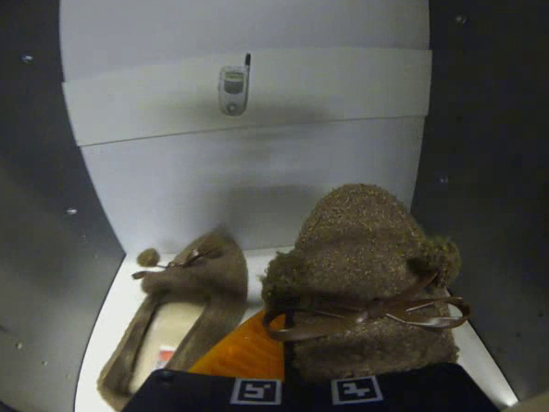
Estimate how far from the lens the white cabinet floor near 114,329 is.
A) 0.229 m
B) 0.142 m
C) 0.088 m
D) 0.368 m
A)
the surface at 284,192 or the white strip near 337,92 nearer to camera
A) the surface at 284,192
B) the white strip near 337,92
B)
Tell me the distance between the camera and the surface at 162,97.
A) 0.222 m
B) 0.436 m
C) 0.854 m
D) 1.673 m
A)
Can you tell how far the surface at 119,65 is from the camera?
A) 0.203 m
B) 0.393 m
A)
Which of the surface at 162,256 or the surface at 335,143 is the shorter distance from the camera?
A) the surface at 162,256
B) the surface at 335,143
B)
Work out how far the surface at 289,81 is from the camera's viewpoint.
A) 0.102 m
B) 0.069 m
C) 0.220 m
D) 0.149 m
C)
